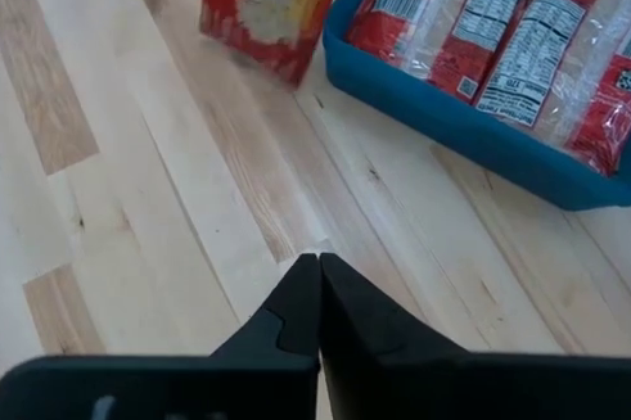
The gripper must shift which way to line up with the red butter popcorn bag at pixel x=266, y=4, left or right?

left

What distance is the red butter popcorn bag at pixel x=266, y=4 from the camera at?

about 32.2 cm

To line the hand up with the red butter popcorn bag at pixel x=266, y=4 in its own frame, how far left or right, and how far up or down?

left 1.8 cm, up 8.7 cm

